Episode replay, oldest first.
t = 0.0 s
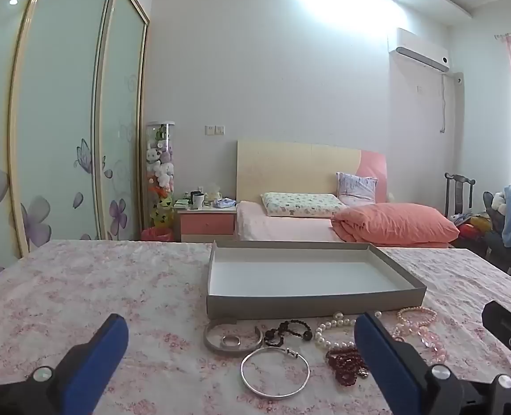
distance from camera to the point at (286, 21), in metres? Maybe 2.23 meters.
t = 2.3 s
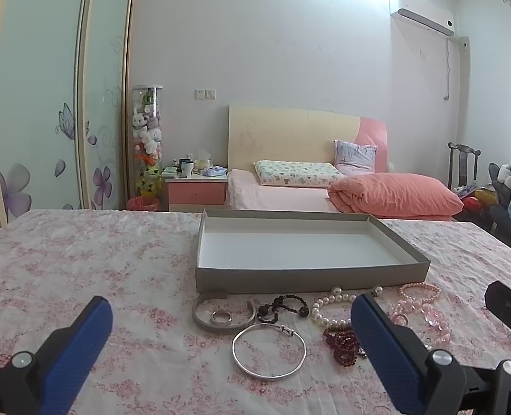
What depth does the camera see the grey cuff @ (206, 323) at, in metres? Approximately 0.27 meters.
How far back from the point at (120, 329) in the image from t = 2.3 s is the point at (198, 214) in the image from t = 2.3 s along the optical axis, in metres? 0.34 meters, approximately.
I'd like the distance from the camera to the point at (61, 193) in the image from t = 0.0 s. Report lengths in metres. Maybe 1.11 meters.
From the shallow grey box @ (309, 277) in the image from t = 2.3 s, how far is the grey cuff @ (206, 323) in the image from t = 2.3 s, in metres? It comes to 0.13 meters.
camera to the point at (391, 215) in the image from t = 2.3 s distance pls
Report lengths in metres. About 1.36 meters from the camera.
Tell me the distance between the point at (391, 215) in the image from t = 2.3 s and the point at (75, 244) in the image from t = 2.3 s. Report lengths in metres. I'd say 1.38 meters.
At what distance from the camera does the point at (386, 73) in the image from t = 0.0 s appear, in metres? Estimated at 2.43 meters.
